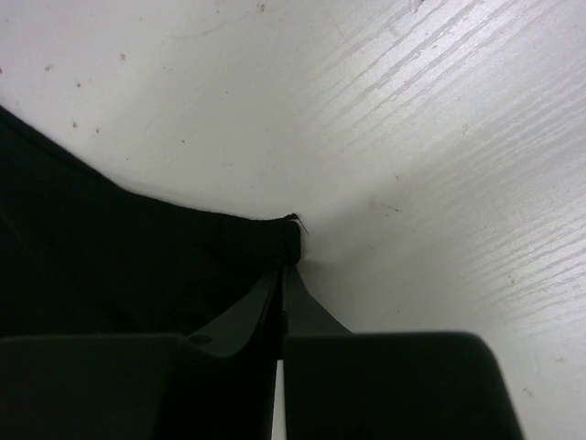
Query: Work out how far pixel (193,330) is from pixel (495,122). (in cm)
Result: Roughly 15.4 cm.
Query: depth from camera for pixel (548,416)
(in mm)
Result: Close to 130 mm.
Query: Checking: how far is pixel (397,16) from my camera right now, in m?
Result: Around 0.118 m.
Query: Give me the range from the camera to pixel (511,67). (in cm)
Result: 11.0 cm.
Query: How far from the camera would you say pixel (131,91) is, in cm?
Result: About 16.0 cm from the camera.
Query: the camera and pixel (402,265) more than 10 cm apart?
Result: Yep.
